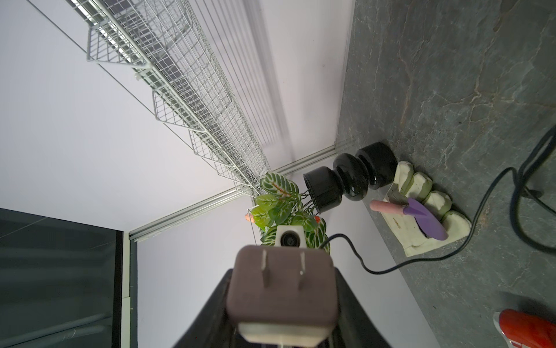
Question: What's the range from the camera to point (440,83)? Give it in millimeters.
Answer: 241

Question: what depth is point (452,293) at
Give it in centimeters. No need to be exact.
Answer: 38

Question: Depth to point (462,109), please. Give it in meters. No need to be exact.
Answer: 0.23

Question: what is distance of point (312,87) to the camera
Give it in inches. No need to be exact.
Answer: 21

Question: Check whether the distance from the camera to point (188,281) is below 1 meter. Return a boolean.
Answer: True

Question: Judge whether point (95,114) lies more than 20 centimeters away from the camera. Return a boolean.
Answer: True

